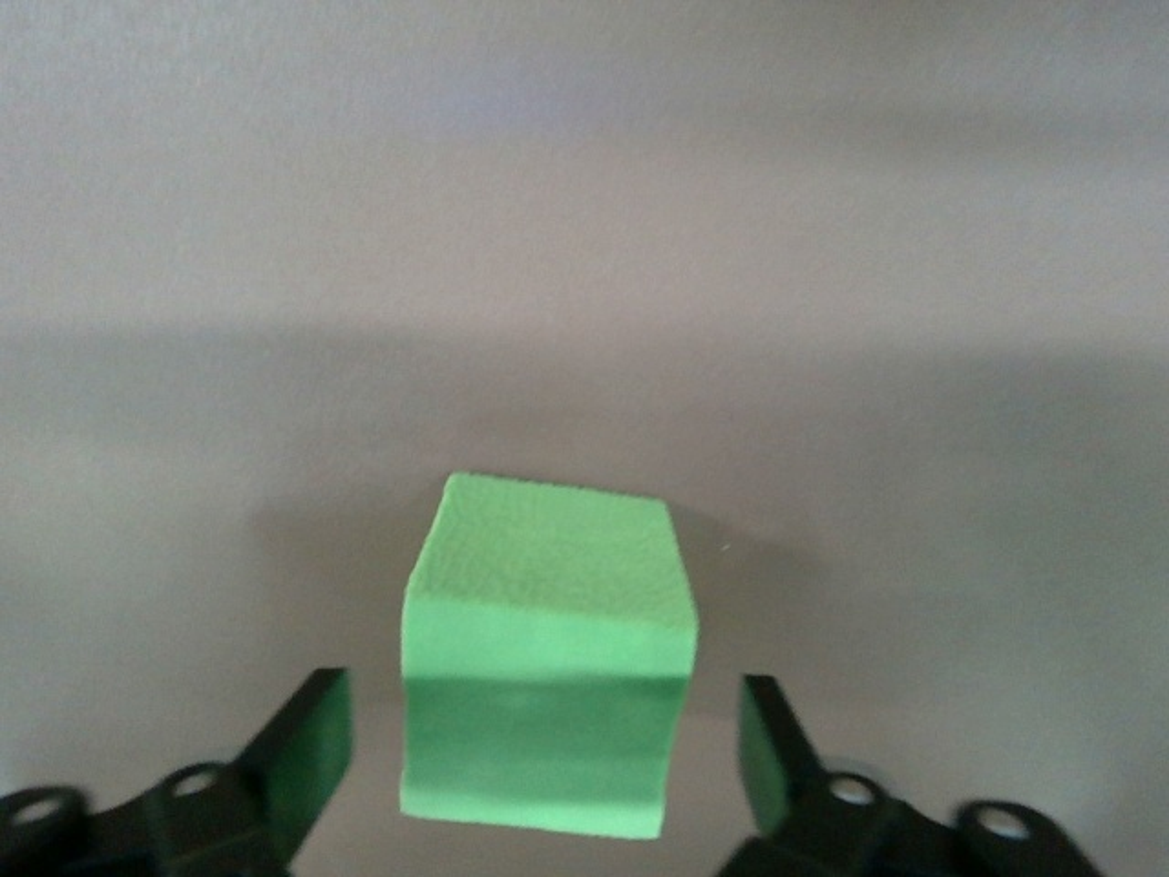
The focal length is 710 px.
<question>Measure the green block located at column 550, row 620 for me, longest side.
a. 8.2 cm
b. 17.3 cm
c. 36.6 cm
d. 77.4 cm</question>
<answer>a.</answer>
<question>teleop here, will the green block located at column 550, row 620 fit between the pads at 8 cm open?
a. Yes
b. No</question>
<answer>a.</answer>
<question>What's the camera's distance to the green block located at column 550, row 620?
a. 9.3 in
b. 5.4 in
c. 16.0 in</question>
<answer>b.</answer>
